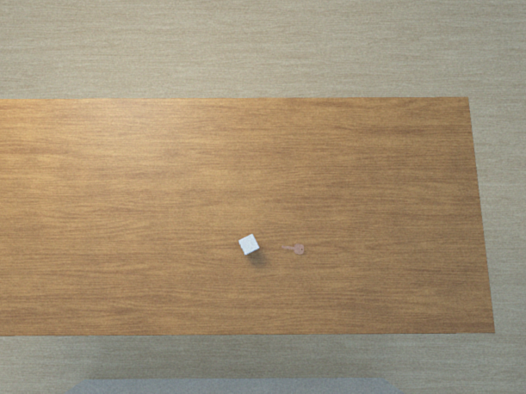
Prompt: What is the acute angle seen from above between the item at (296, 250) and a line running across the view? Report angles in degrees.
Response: 8

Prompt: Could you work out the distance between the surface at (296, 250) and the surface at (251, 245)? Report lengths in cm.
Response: 11.7

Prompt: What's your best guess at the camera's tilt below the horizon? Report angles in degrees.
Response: 79

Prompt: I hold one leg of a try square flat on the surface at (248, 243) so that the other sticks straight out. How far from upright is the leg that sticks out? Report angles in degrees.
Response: 0

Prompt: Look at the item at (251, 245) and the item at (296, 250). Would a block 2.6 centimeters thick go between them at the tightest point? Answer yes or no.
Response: yes

